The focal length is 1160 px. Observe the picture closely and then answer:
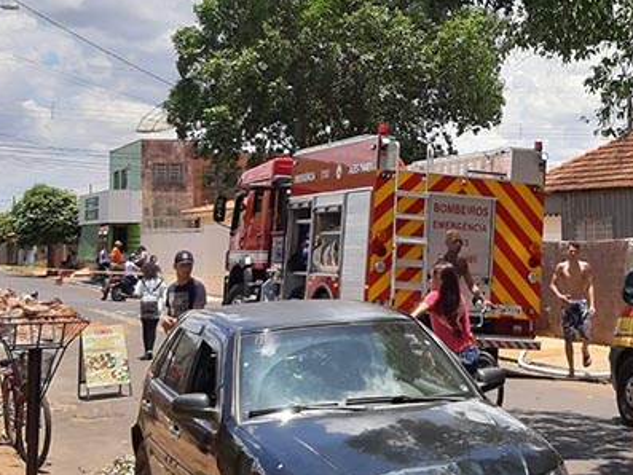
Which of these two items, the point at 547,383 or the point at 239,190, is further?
the point at 239,190

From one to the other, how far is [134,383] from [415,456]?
11208 millimetres

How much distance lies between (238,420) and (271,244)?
12.9 m

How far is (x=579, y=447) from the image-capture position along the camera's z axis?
10.7 metres

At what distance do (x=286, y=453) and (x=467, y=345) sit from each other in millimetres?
5302

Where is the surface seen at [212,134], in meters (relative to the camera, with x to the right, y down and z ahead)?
(-2.80, -2.79, 31.99)

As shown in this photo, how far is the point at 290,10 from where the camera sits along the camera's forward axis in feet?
106

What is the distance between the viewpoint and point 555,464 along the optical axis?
578cm

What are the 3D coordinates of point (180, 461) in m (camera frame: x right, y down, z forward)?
(-0.79, 1.31, 6.86)

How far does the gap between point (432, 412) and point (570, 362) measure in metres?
10.6

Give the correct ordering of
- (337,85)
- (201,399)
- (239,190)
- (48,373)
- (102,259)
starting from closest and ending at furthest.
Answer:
(201,399), (48,373), (239,190), (337,85), (102,259)

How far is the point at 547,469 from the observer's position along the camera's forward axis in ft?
18.7

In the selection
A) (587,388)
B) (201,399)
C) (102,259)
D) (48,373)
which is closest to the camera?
(201,399)

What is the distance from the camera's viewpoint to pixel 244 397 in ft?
20.9

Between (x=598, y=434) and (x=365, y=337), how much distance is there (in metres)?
5.45

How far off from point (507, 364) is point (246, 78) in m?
14.9

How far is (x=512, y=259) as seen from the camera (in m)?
15.5

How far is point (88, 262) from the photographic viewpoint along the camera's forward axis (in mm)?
79946

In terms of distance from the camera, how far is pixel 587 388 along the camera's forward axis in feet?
51.3

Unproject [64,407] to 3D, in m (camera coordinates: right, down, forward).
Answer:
(-3.06, 2.07, 14.38)

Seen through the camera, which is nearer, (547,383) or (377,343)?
(377,343)

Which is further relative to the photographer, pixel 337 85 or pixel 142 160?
pixel 142 160

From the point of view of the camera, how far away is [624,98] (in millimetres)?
12292
